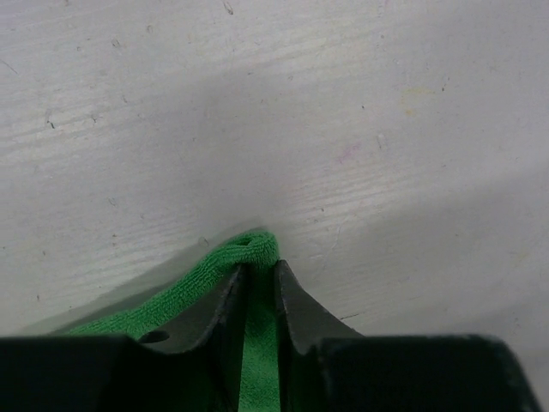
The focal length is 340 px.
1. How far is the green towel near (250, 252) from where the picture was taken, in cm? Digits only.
14.4
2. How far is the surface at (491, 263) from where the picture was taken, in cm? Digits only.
17.0
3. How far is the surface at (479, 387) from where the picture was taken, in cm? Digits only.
3.0
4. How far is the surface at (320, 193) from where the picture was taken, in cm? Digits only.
14.8
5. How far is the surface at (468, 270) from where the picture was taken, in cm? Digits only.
17.0
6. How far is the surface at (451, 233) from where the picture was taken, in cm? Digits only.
16.2
